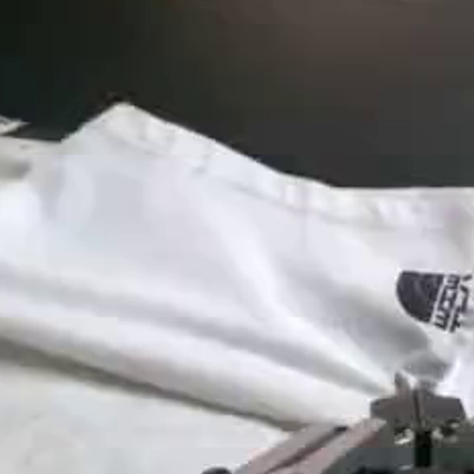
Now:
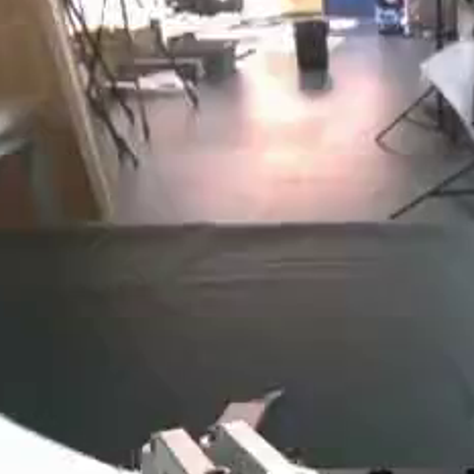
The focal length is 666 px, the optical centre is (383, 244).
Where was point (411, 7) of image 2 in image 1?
out of view
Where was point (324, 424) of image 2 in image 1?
[362, 134]
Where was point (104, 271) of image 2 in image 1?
out of view
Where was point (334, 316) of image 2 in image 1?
[393, 36]
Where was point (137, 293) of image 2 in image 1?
out of view
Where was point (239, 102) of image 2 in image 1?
out of view
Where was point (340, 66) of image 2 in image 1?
out of view
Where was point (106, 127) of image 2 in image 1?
out of view
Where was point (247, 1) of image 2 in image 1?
out of view
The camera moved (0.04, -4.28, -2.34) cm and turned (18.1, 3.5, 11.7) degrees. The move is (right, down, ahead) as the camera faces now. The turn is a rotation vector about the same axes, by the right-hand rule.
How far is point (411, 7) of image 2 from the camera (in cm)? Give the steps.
In image 1: out of view, so can't triangulate
Depth by eye ~ 653.9 cm
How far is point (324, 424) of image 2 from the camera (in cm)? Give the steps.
In image 1: (362, 134)
Lens distortion: small
Without the rotation = (362, 134) rotated by (-18.1, -3.5, -11.7) degrees = (321, 356)
Disparity in y = 356 - 424 = -68 px
Pixels from centre = 356 - 244 = 112 px
Depth = (focal length * move down - pixels from centre * move ahead) / disparity = (666 * (-4.28) - 112 * (-2.34)) / (-68) = (-2850.48 - (-262.08)) / (-68) = -2588.4 / (-68) = 38.1 cm
